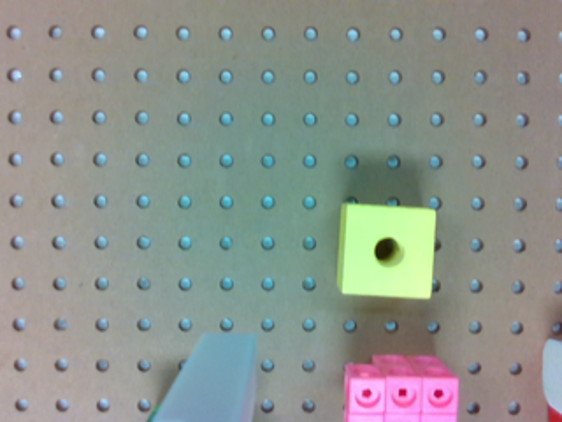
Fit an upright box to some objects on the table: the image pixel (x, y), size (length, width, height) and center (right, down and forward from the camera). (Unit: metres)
pink plastic block: [403, 384], [0.021, 0.021, 0.041], [0.065, 0.097, 0.312] m
pink plastic block: [439, 385], [0.022, 0.019, 0.040], [0.086, 0.098, 0.313] m
yellow cube: [383, 250], [0.052, 0.050, 0.033], [0.059, 0.022, 0.313] m

